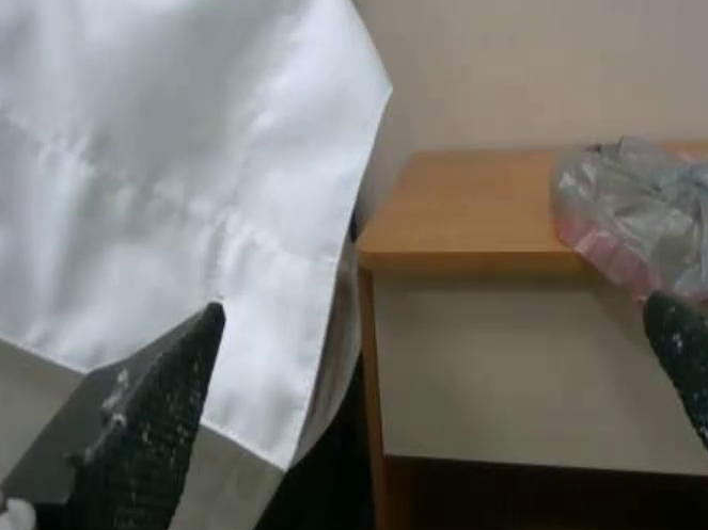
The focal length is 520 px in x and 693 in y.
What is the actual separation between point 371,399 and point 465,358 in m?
0.096

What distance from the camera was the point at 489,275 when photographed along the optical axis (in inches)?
17.26

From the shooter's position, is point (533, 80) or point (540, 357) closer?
point (540, 357)

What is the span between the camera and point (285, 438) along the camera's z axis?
153 millimetres

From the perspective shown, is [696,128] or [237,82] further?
[696,128]

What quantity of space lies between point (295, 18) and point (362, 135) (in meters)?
0.044

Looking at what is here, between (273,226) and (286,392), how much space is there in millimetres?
40

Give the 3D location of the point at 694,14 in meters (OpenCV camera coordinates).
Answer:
(0.422, -0.234, 0.608)

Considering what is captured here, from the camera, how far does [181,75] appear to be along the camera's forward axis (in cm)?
17.8

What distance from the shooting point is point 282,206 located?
0.168 meters

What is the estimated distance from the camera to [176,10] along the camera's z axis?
0.180 m

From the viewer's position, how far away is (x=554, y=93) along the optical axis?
0.681 metres

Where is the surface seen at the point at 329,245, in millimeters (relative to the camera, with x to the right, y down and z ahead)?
(-7, -4, 160)

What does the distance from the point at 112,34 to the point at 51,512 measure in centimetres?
13.9

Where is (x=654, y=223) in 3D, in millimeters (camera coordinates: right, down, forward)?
(223, -23, 368)

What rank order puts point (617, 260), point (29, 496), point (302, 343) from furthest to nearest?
point (617, 260) → point (302, 343) → point (29, 496)

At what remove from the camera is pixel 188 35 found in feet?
0.589

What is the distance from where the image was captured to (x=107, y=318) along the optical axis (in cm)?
16.6

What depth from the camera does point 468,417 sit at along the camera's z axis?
0.482 m

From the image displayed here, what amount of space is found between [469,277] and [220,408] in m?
0.318

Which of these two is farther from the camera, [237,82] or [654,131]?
[654,131]

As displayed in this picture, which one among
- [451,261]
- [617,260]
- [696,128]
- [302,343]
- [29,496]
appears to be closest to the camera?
[29,496]
